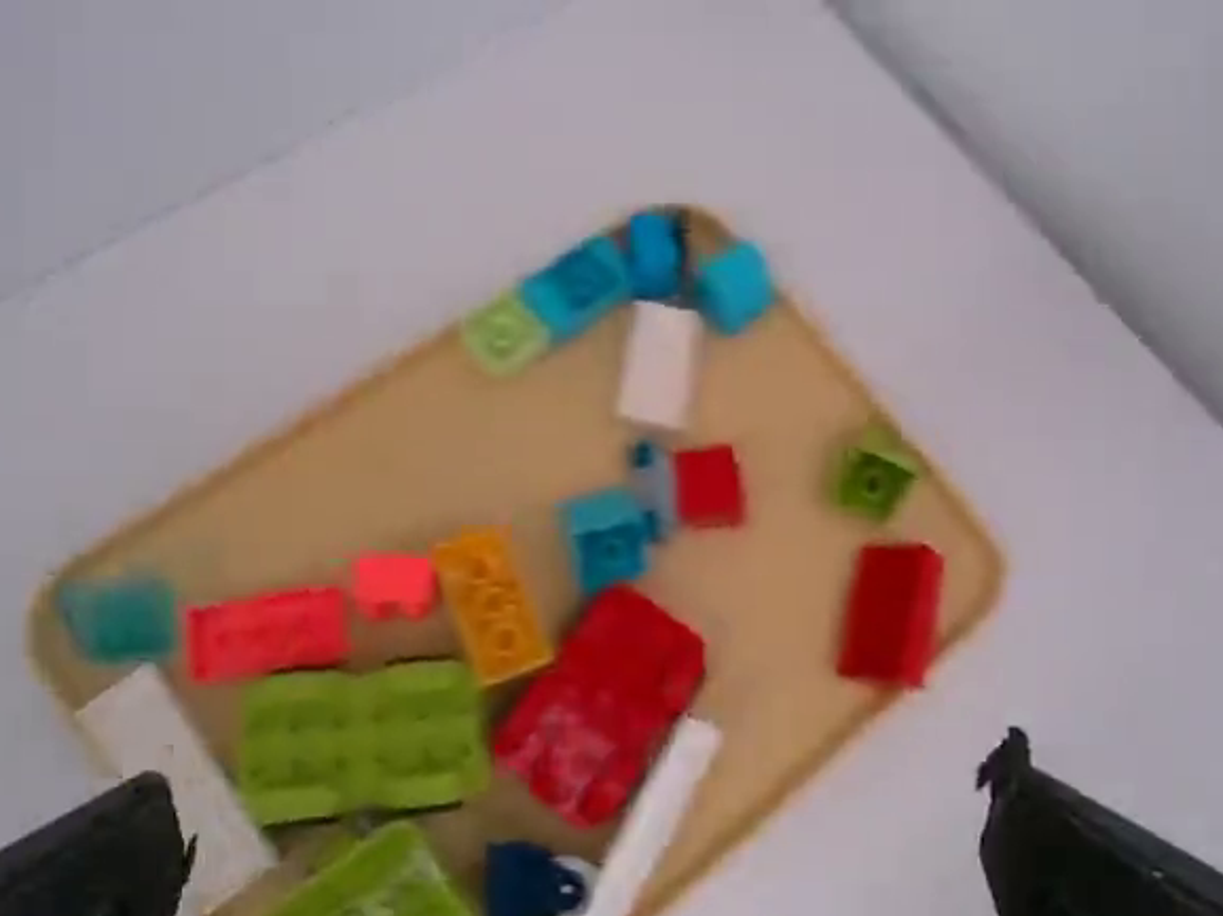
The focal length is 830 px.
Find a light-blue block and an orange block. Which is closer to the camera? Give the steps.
Light-blue block: pixel (585, 284), depth ≈ 40.3 cm
Orange block: pixel (500, 625), depth ≈ 34.8 cm
Depths: 34.8 < 40.3
Answer: orange block
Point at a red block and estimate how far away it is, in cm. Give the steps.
Location: (893, 593)
Opposite edges: (881, 680), (903, 544)
Size in pixels = √((903 − 881)² + (680 − 544)²) = 138 px
Real size ≈ 6.3 cm
Distance = focal length × real size ÷ size in pixels = 830 × 6.3 ÷ 138 = 37.9 cm
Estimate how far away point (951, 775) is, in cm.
38.1
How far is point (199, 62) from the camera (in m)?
0.361
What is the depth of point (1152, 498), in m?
0.436
